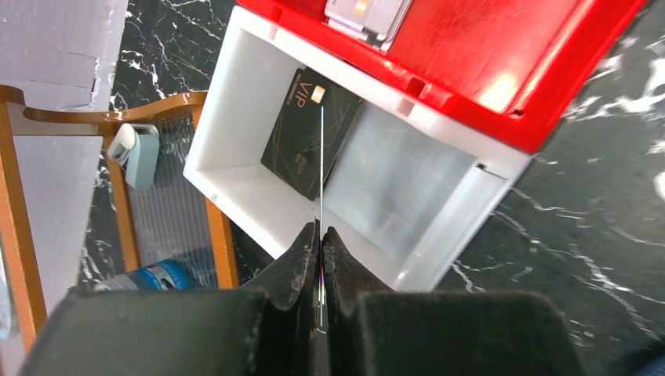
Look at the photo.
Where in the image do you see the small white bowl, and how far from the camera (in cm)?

small white bowl not found

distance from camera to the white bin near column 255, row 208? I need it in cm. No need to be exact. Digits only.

24

